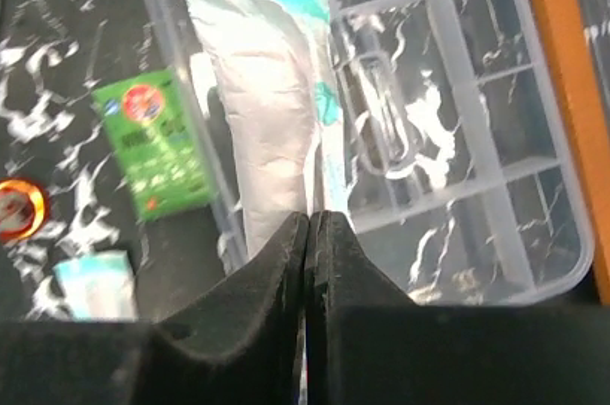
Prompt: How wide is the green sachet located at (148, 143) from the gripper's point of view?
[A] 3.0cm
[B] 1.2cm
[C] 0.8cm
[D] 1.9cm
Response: A

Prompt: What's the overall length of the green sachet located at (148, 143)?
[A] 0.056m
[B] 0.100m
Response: A

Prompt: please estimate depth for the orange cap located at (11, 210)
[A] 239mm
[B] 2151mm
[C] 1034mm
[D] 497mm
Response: A

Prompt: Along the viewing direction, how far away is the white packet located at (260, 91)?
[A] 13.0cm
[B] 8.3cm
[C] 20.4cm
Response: A

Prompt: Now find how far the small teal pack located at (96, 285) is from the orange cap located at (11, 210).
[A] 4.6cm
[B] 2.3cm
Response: A

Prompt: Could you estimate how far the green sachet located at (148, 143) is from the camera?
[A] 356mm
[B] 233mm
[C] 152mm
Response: B

